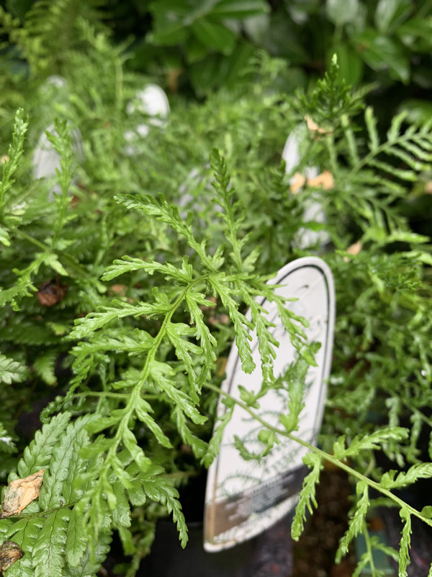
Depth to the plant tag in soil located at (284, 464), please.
0.242 m
